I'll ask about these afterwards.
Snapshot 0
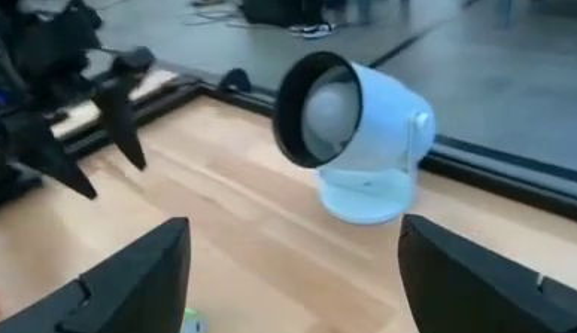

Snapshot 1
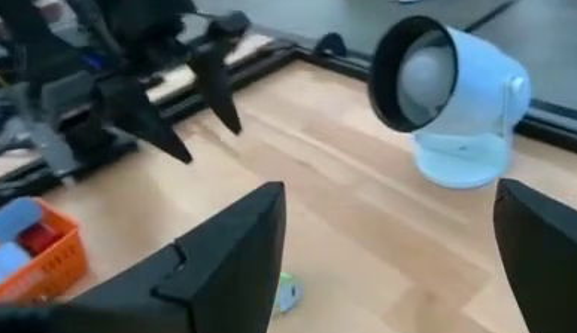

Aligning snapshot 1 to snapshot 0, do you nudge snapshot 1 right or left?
Left.
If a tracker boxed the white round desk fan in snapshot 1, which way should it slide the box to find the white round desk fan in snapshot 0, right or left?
Left.
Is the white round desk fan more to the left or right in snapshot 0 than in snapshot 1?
Left.
